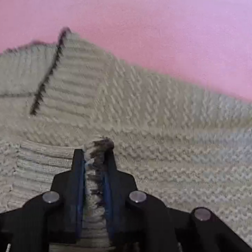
Q: Please determine how far apart the surface at (x=146, y=167) and the surface at (x=96, y=75) are. [centimetres]
A: The distance is about 7.8 cm.
Q: Please determine how far apart the collar at pixel (x=8, y=78) and the surface at (x=13, y=197) are. [centimetres]
A: The distance is about 10.6 cm.
Q: Please determine how far apart the dark-trimmed ribbed sleeve cuff at pixel (x=97, y=156) and the surface at (x=64, y=176) are. [centimetres]
A: The distance is about 2.6 cm.
Q: Please determine how far apart the surface at (x=201, y=44) and the surface at (x=18, y=116) are. [centimetres]
A: The distance is about 17.6 cm.
Q: the depth at the dark-trimmed ribbed sleeve cuff at pixel (x=97, y=156)? [centimetres]
A: 11.9 cm, roughly.
